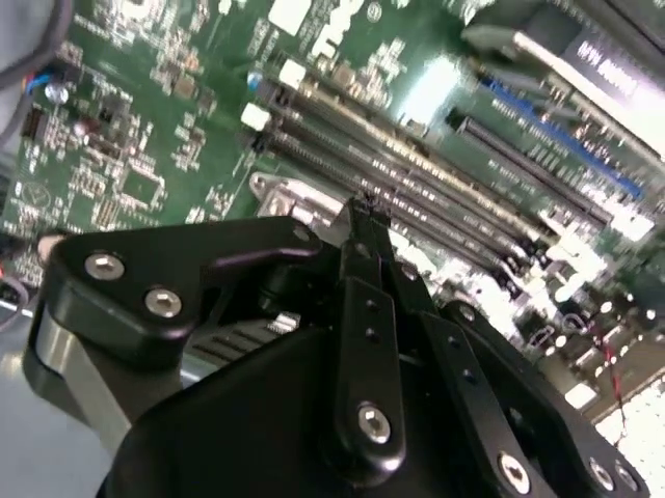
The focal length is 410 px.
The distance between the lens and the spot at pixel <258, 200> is 19cm.
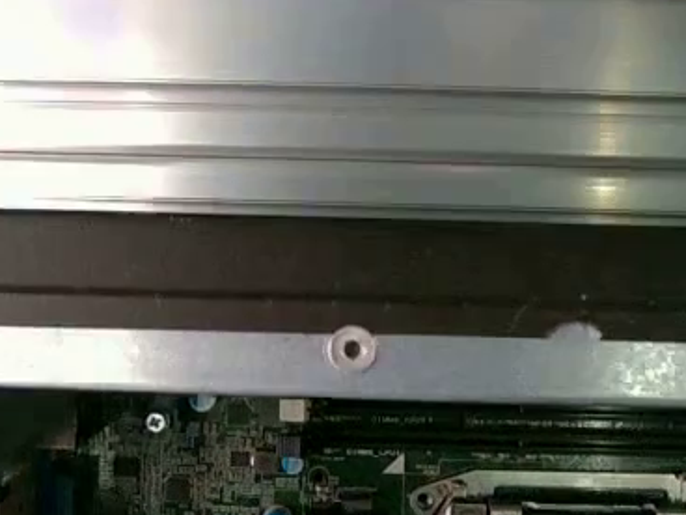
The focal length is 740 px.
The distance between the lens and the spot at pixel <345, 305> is 8cm.
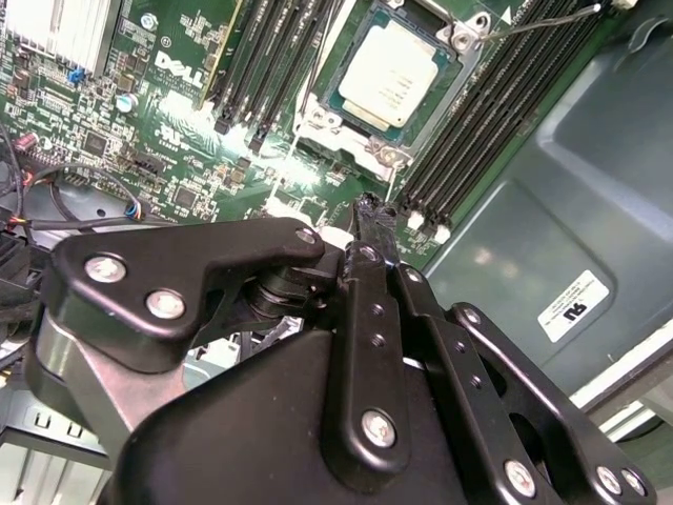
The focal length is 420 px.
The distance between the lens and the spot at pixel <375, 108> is 23cm.
